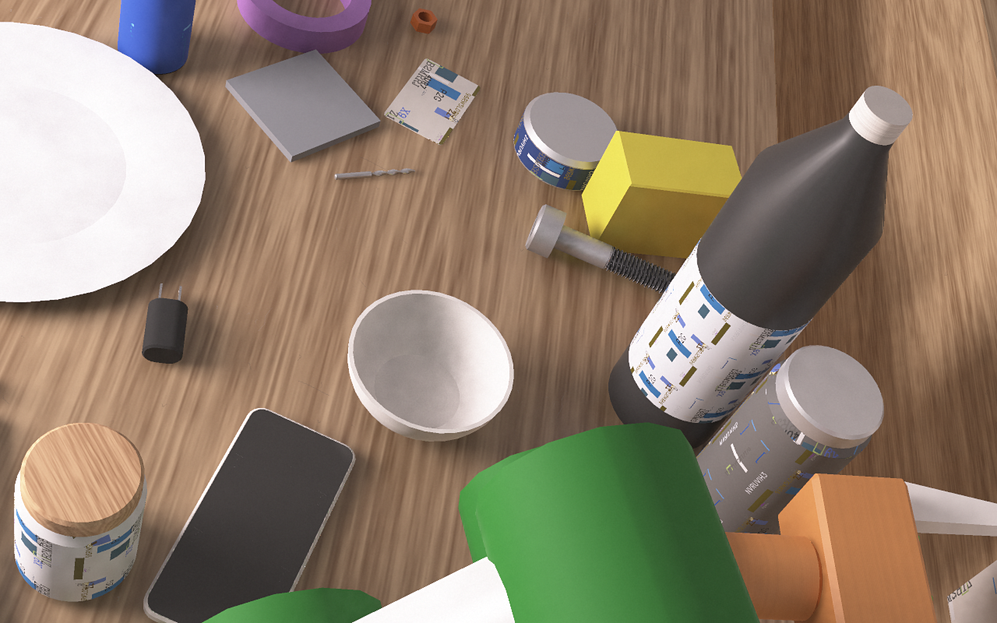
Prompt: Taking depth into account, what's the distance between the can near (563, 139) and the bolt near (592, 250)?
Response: In the real scene, the can near (563, 139) and the bolt near (592, 250) are separated by 10.7 cm, point to point.

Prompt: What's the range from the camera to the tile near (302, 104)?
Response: The camera sees the tile near (302, 104) at a depth of 97.6 cm.

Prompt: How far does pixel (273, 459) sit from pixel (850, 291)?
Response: The actual distance between pixel (850, 291) and pixel (273, 459) is close to 69.8 cm.

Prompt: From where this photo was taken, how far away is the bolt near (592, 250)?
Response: From the lens, the bolt near (592, 250) is about 95.1 cm away.

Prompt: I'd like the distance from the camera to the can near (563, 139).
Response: In this image, the depth of the can near (563, 139) is roughly 100.2 cm.

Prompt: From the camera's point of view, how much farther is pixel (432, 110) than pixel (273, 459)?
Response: Compared with pixel (273, 459), pixel (432, 110) is farther from the lens by 24.0 cm.

